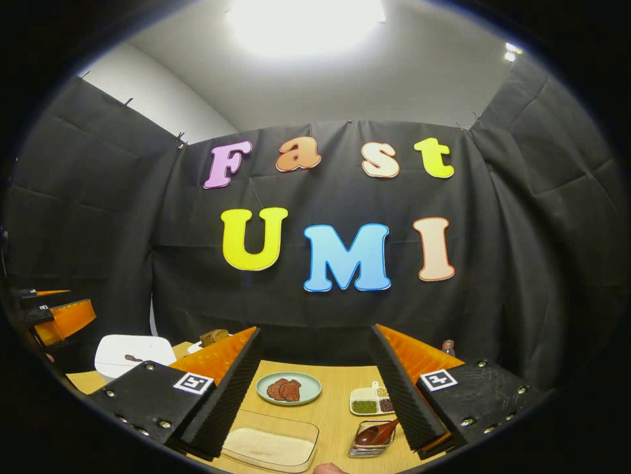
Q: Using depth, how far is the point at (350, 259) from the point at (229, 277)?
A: about 53.8 cm
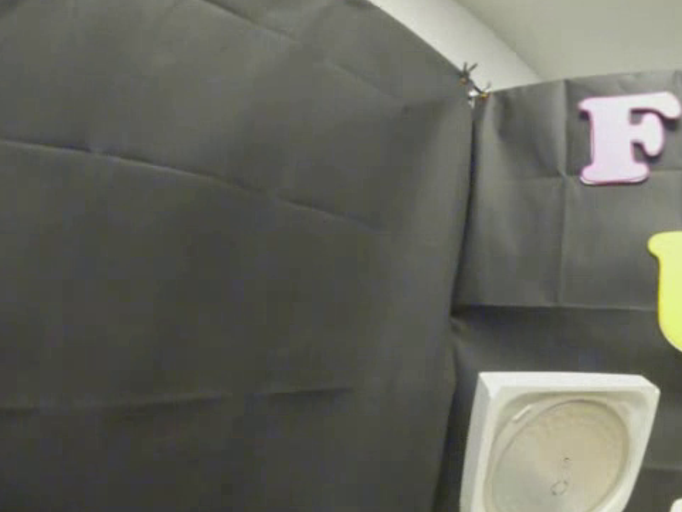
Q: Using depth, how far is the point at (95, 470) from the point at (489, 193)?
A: about 128.5 cm
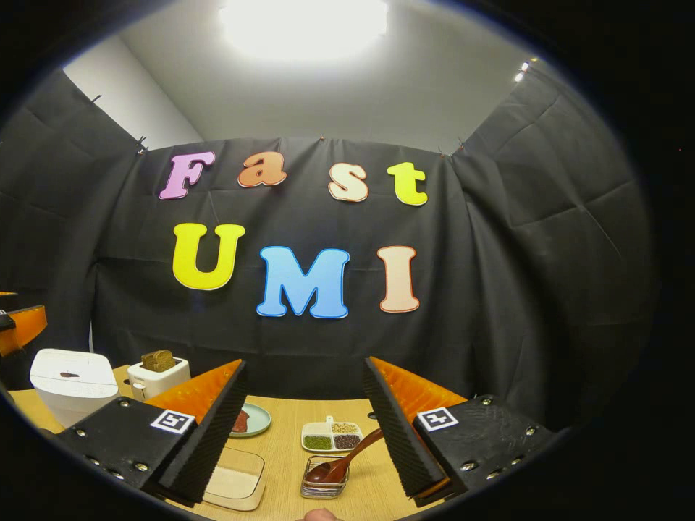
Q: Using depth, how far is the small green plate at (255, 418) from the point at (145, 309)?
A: about 70.3 cm
